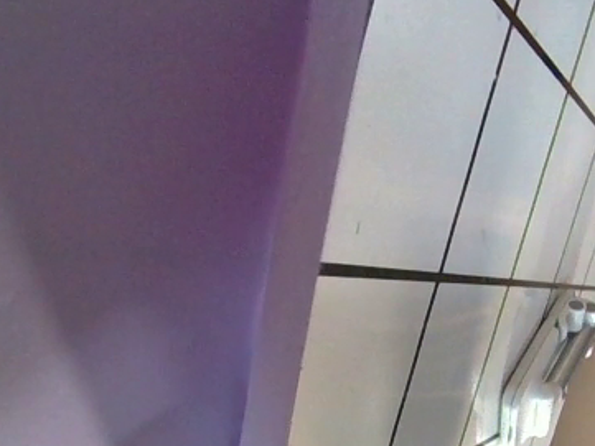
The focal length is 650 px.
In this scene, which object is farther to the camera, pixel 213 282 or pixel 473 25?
pixel 473 25

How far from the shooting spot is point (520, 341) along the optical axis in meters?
0.397

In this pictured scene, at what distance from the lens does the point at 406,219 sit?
0.223 metres

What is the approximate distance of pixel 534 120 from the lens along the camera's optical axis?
30.9cm

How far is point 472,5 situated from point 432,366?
0.145m

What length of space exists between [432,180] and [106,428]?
148mm

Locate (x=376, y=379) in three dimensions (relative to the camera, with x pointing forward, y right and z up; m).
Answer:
(0.236, 0.029, -0.057)

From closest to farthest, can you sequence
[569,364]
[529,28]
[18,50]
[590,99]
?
[18,50], [529,28], [590,99], [569,364]

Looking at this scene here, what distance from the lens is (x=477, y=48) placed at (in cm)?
23.6

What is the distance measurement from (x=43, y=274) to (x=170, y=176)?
3.2 cm

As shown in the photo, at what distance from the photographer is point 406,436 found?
27.7 cm

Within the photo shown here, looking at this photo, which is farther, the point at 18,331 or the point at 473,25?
the point at 473,25

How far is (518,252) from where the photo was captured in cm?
34.3

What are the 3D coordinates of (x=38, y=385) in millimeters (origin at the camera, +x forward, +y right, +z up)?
(110, -46, -29)

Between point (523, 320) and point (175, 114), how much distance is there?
0.319 metres

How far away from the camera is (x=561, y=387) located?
0.412 meters

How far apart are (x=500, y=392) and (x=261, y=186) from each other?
29.4 centimetres

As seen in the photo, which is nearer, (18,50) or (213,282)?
(18,50)

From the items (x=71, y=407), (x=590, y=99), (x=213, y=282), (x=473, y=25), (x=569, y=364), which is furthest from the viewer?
(x=569, y=364)

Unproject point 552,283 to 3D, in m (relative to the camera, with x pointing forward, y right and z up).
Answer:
(0.429, 0.165, -0.040)

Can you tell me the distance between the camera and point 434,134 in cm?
22.4

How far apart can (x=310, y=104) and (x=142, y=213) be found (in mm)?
52

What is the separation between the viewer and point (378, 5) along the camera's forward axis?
0.581 ft
